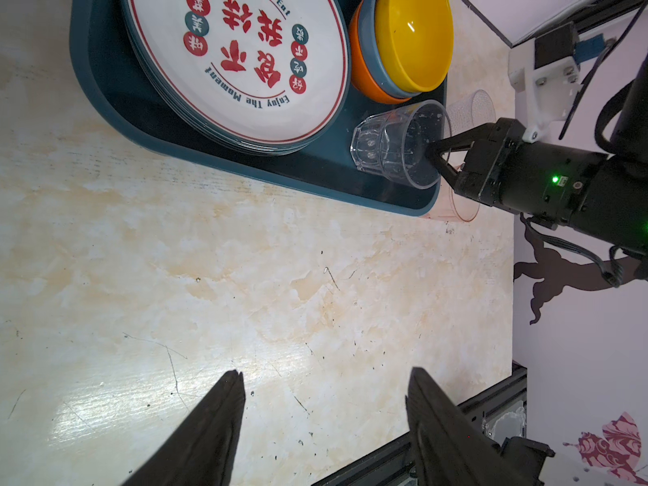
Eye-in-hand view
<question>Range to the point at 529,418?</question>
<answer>67.6 centimetres.</answer>
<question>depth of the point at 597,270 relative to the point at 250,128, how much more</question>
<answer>33.6 centimetres.</answer>
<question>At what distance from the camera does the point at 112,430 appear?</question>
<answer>22.0 centimetres.</answer>
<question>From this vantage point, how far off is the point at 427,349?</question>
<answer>45.4 centimetres.</answer>
